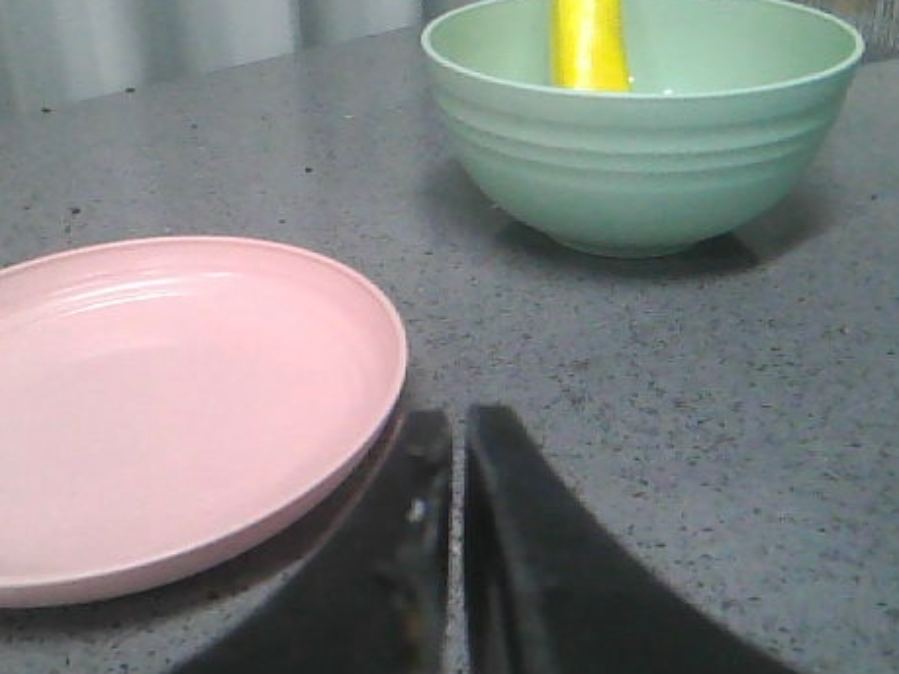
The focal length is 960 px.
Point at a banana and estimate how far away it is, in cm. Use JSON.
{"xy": [586, 32], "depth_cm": 49.0}
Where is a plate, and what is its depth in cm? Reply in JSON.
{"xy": [93, 424], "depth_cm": 34.2}
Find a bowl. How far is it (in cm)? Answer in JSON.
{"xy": [655, 169], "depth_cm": 37.5}
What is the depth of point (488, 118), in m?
0.394
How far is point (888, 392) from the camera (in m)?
0.356
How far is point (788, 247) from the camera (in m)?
0.460
